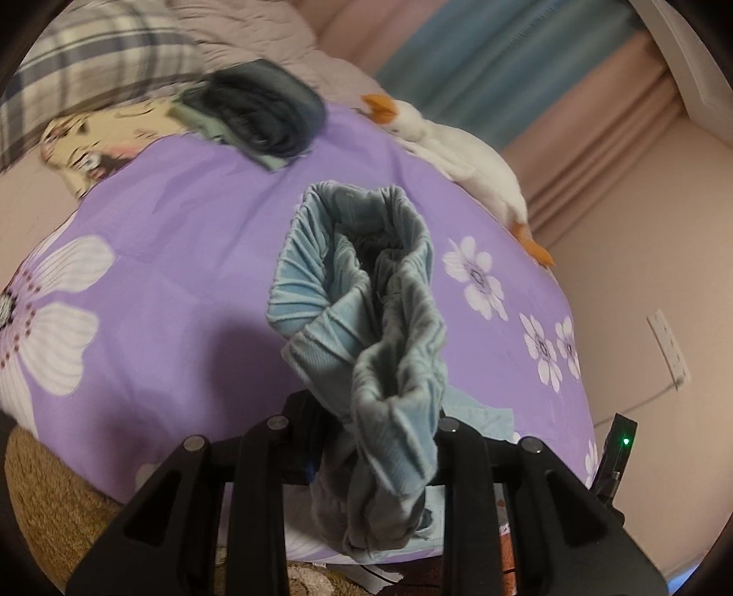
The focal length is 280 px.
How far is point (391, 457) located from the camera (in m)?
0.061

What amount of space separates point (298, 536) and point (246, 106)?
50.5 centimetres

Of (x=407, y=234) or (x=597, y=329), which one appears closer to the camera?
(x=407, y=234)

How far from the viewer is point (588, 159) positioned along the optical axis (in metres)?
1.141

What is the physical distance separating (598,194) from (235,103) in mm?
2002

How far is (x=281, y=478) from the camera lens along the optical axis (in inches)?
2.39

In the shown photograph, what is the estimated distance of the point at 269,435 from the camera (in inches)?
2.73

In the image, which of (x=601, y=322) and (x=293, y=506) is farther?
(x=601, y=322)

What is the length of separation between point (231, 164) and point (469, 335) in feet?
1.551

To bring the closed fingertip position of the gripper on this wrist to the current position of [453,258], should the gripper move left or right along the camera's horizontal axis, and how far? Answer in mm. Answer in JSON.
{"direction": "right", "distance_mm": 189}

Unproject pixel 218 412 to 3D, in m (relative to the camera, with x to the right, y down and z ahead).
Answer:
(-0.112, 0.085, 0.176)

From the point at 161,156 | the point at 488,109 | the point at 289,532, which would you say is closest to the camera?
the point at 289,532

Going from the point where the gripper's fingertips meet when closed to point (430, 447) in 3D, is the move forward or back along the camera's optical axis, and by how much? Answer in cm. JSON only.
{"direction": "back", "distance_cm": 6.8}

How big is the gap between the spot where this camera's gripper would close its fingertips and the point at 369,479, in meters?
0.061

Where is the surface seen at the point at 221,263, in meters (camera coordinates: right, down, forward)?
(-0.147, -0.036, 0.251)

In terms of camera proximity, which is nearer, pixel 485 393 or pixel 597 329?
pixel 485 393

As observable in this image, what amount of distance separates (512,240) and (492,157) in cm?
30.0

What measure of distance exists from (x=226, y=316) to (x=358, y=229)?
171mm

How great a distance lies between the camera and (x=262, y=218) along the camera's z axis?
0.321 meters

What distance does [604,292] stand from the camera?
1151 millimetres

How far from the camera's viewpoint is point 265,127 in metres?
0.337

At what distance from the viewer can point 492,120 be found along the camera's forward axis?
1.147m

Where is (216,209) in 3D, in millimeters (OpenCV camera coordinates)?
(-177, -104, 281)

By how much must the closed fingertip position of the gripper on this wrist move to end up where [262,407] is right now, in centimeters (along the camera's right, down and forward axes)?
(-8.4, 5.1, 7.0)

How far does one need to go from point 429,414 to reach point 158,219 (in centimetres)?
30.2

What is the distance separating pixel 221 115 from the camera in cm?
32.1

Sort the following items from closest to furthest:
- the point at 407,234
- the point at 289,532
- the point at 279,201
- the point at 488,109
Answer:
the point at 407,234, the point at 289,532, the point at 279,201, the point at 488,109
